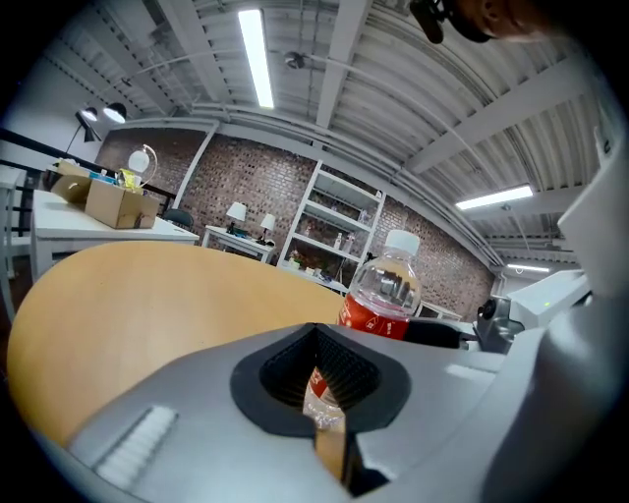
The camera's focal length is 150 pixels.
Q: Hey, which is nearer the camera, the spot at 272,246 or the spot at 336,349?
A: The spot at 336,349
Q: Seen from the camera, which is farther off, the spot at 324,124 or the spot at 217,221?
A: The spot at 217,221
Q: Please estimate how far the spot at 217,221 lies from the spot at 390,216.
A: 302 centimeters
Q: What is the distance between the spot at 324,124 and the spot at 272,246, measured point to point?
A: 190 centimeters
